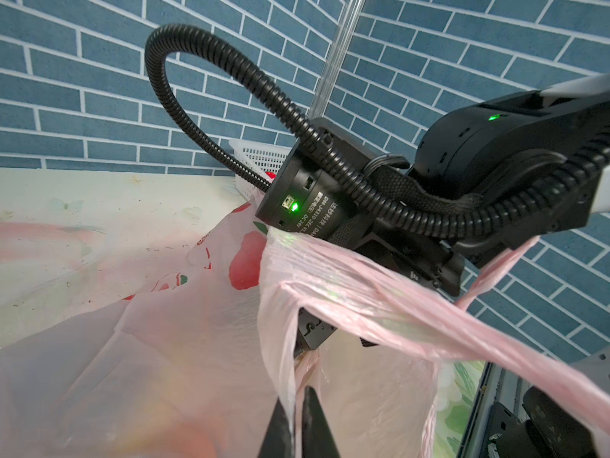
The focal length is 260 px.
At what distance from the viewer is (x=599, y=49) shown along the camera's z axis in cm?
45.3

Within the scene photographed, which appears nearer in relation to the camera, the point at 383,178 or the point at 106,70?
the point at 383,178

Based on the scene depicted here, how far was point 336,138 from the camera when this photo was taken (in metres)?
0.110

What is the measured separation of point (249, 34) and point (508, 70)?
534mm

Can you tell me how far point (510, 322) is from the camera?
1.907ft

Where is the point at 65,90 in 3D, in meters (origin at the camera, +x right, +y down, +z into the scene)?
(-0.406, -0.219, 0.436)

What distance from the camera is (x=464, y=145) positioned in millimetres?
122

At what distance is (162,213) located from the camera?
466mm

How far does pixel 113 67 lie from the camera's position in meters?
0.464

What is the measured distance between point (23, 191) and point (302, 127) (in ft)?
1.667

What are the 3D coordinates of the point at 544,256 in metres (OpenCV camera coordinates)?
(0.486, 0.053, 0.532)

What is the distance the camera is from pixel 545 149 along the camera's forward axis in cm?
10.8

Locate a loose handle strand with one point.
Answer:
(415, 310)

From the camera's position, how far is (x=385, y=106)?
71.0 cm

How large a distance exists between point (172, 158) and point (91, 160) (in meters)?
0.153

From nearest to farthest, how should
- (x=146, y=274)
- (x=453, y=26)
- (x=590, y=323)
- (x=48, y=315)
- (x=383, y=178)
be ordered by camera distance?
(x=383, y=178) → (x=48, y=315) → (x=146, y=274) → (x=590, y=323) → (x=453, y=26)

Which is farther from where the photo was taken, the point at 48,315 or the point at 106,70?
the point at 106,70

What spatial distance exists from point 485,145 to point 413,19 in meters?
0.696
